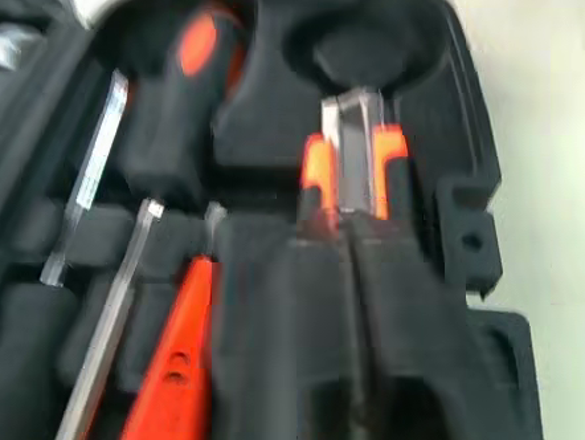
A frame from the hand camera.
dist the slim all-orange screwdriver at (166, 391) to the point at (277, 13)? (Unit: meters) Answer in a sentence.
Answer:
distance from the slim all-orange screwdriver at (166, 391) to the point at (277, 13) is roughly 0.146 metres
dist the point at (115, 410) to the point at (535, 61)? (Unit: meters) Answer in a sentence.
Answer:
distance from the point at (115, 410) to the point at (535, 61) is roughly 0.190 metres
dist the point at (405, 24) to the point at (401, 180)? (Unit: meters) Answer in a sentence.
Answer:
distance from the point at (405, 24) to the point at (401, 180) is roughly 0.093 metres
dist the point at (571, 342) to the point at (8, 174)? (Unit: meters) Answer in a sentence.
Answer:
distance from the point at (571, 342) to the point at (8, 174) is roughly 0.166 metres
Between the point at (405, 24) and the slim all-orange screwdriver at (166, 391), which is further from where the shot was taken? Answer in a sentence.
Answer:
Of the slim all-orange screwdriver at (166, 391) and the point at (405, 24), the more distant from the viewpoint is the point at (405, 24).
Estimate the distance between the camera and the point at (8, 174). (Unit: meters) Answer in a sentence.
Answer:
The distance from the camera to the point at (8, 174) is 0.156 metres.
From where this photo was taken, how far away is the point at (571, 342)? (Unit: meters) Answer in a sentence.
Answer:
Seen from the camera, the point at (571, 342) lies at a depth of 0.136 metres.
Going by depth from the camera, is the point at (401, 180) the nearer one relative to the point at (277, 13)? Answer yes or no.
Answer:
yes
